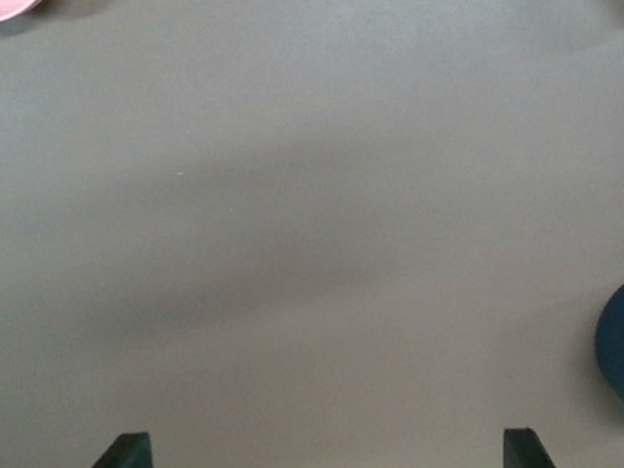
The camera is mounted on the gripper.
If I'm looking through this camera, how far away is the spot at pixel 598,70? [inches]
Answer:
Approximately 19.8 in.
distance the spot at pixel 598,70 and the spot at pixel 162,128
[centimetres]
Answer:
Approximately 39.1 cm.
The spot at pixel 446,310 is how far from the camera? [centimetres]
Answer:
Approximately 57.4 cm.
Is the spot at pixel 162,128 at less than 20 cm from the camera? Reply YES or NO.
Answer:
NO.
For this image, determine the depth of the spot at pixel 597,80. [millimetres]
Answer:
Approximately 506 mm.
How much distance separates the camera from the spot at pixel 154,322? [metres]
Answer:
Approximately 0.594 m.
